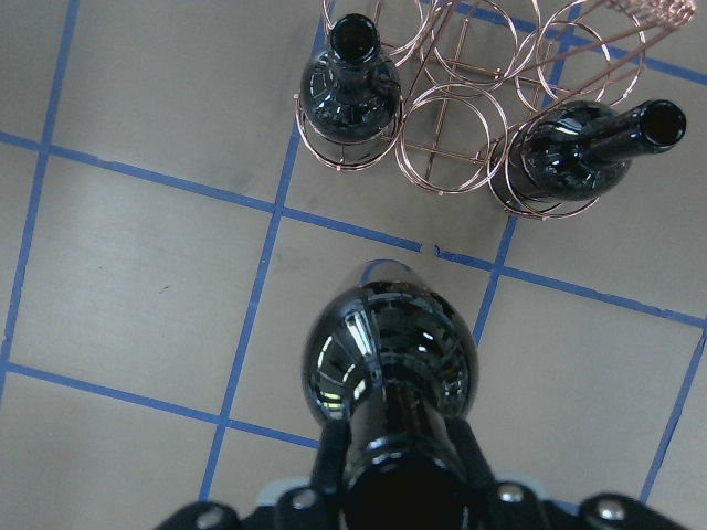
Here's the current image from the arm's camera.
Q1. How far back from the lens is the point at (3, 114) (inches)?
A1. 20.4 inches

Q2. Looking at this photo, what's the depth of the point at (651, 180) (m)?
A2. 0.530 metres

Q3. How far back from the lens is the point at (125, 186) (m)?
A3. 0.528 metres

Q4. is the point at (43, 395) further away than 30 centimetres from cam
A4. Yep

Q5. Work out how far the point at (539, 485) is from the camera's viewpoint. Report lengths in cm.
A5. 57.5 centimetres

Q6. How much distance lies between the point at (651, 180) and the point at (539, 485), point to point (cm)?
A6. 35.4 centimetres

